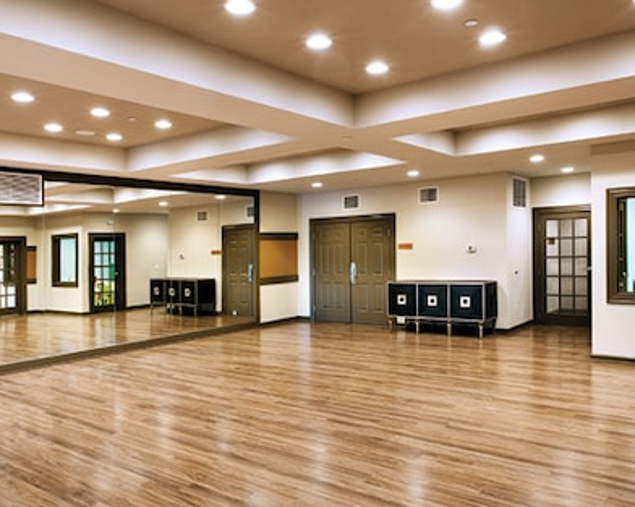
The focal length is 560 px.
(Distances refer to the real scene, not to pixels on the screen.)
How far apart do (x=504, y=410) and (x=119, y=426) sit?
11.3 ft

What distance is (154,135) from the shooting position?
7547mm

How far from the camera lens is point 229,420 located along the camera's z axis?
5.05 m

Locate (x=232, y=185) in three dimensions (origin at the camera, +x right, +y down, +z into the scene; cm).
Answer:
(-152, -123, 1049)

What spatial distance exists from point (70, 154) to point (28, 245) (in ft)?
4.87

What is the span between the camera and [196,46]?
440cm

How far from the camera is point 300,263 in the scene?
12.3 meters

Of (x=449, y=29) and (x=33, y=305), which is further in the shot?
(x=33, y=305)

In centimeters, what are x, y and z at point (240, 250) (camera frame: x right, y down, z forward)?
(-148, -5, 1119)

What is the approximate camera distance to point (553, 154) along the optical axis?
25.1 feet

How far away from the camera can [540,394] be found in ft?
18.1

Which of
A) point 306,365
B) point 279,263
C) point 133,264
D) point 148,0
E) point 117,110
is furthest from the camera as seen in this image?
point 279,263

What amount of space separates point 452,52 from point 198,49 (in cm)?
200

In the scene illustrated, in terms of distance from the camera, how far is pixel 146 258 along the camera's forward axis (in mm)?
10095

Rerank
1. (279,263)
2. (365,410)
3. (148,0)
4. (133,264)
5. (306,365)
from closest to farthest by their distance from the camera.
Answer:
1. (148,0)
2. (365,410)
3. (306,365)
4. (133,264)
5. (279,263)

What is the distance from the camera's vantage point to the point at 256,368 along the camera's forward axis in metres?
7.30

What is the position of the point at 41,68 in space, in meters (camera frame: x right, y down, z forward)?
(-1.84, -1.24, 4.01)

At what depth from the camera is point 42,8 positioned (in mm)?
3557

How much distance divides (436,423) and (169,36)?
3.70 meters

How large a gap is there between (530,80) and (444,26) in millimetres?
1017

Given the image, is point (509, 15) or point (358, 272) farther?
point (358, 272)

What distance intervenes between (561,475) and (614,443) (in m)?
0.85
